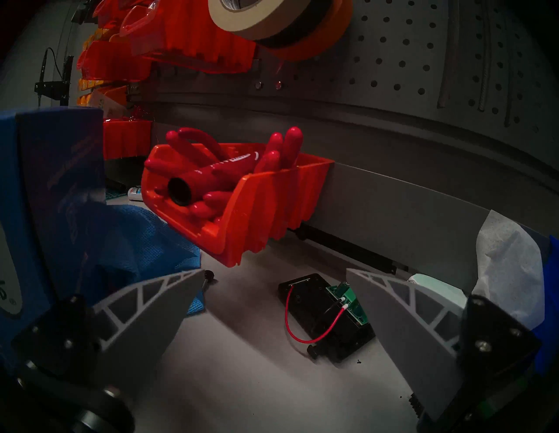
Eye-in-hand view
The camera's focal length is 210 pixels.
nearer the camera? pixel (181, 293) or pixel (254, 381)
It looks like pixel (181, 293) is nearer.
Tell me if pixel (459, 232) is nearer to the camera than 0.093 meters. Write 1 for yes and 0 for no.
0
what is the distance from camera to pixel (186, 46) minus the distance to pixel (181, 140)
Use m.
Estimated 0.046 meters.
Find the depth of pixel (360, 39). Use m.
About 0.206 meters.
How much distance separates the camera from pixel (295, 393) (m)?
Somewhere near 0.148 meters.
